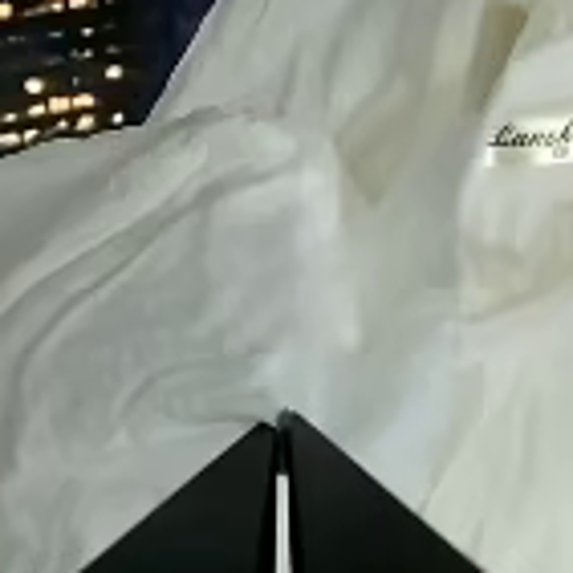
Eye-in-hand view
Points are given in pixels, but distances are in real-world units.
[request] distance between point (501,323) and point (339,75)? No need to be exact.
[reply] 0.12 meters
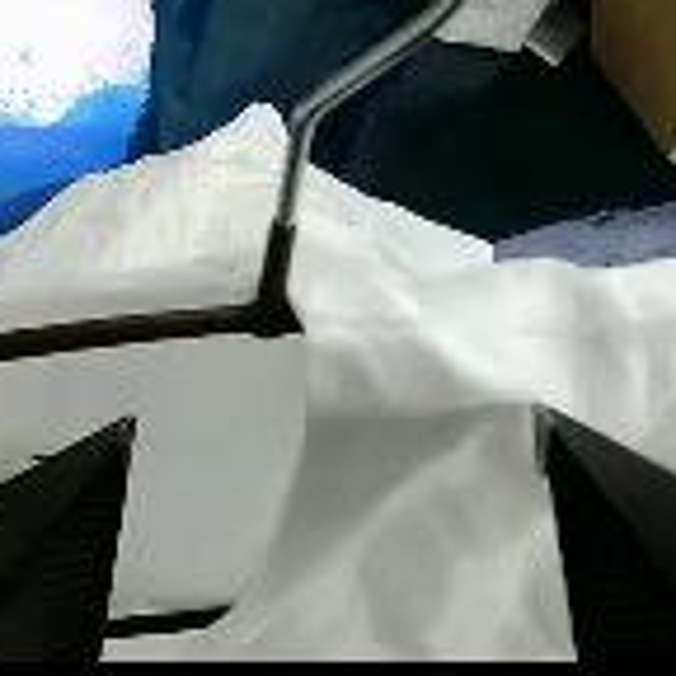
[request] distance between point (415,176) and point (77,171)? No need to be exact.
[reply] 0.27 meters
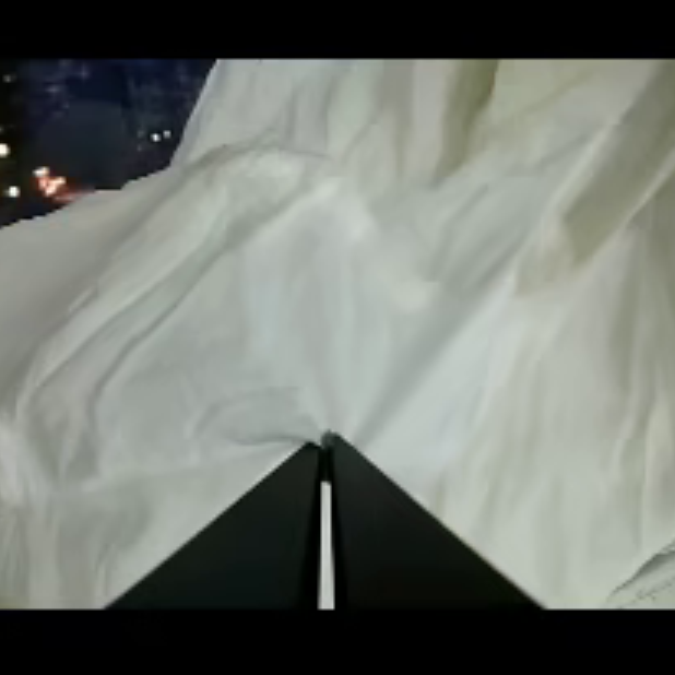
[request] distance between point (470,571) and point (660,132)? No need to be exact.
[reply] 0.32 meters
